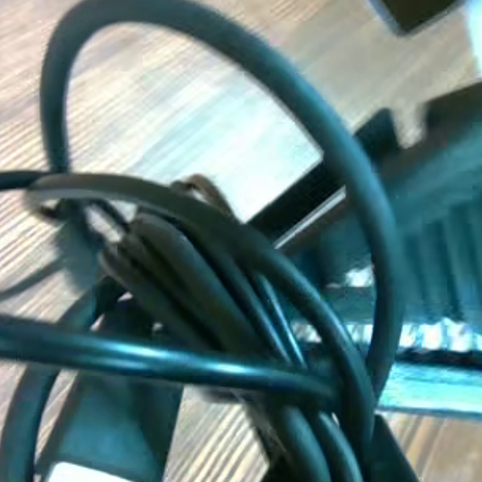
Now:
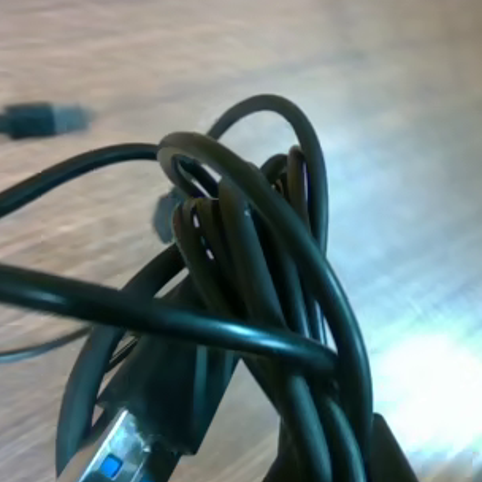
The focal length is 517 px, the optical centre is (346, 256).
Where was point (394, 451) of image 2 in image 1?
on the gripper
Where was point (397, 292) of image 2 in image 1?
hidden
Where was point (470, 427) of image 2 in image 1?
hidden
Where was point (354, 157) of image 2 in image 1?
[168, 150]
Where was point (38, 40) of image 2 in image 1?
out of view
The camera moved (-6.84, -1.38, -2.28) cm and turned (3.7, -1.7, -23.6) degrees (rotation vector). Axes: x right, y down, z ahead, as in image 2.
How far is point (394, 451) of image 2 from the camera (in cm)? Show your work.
In image 1: it moves with the camera, so can't triangulate
Estimated depth ≈ 7.7 cm
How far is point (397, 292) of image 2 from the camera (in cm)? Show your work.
In image 1: hidden, so can't triangulate
Estimated depth ≈ 33.8 cm
